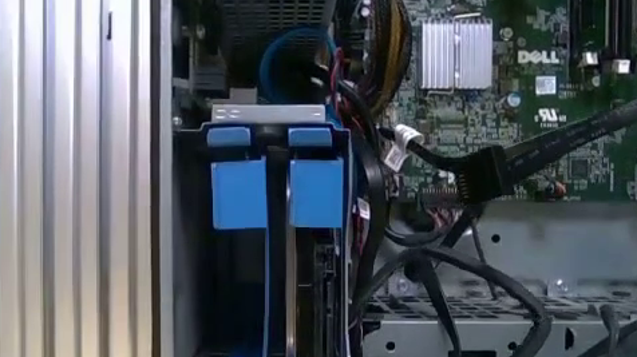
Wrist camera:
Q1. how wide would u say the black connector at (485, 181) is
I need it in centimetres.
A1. 1.5 centimetres

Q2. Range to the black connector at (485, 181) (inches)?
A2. 5.7 inches

